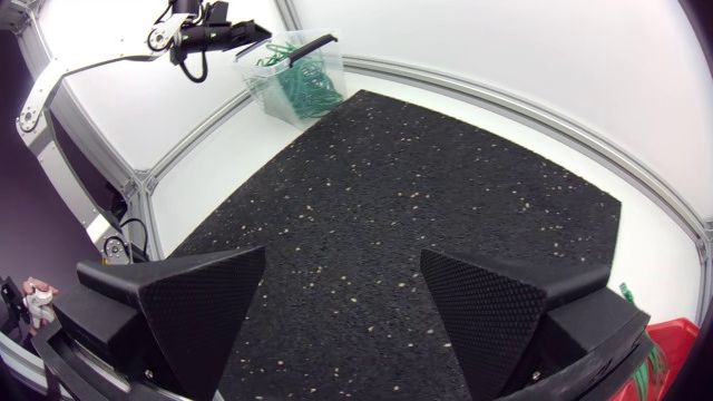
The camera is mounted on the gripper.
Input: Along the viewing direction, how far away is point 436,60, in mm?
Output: 502 mm.
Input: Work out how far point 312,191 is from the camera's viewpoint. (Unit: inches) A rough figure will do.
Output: 16 in.
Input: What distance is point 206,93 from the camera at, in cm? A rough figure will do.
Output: 66 cm.
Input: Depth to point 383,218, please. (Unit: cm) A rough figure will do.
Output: 34 cm.
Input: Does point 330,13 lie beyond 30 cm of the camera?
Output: Yes.
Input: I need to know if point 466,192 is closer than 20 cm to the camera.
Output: No.
